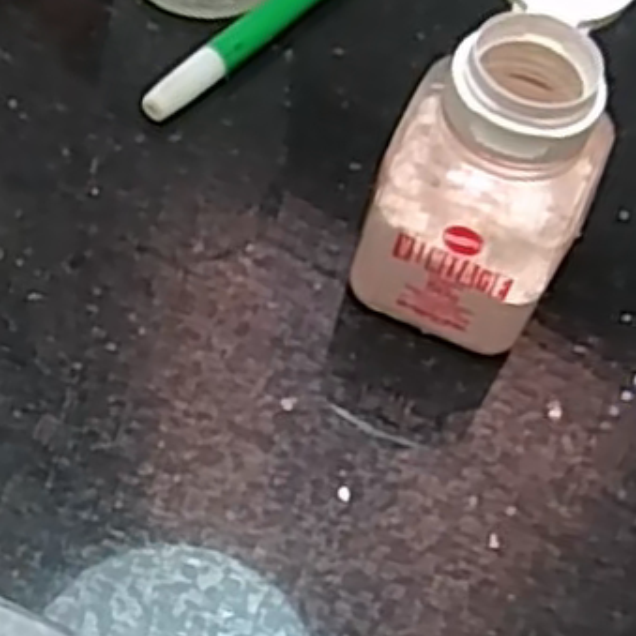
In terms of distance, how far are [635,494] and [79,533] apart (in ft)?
0.39

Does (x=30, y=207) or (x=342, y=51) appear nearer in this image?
(x=30, y=207)

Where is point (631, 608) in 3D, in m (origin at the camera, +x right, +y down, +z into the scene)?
(0.063, 0.059, 0.240)

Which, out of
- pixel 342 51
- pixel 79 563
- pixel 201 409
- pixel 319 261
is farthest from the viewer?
pixel 342 51

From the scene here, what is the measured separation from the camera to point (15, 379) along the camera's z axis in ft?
0.81

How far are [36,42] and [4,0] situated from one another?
18 mm

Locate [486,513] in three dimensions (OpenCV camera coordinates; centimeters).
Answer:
(3.5, 4.1, 24.7)

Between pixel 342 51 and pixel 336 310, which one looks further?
pixel 342 51

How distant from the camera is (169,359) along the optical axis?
256mm

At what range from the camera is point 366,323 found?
0.27 m

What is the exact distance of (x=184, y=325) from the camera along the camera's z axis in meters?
0.26

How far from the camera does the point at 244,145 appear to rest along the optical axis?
0.960 feet

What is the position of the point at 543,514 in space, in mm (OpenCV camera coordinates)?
(47, 42, 249)

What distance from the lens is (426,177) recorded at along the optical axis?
25.8cm

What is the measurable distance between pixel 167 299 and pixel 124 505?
5.2 centimetres

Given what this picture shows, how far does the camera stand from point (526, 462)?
0.26 metres

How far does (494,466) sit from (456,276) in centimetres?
4.2

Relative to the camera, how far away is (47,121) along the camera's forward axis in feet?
0.94

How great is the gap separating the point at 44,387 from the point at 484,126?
106 millimetres

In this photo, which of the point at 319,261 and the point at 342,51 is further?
the point at 342,51

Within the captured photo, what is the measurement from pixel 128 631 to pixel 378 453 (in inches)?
2.60

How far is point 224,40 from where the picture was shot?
29.9cm

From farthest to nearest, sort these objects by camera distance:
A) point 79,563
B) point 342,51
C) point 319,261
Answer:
point 342,51
point 319,261
point 79,563
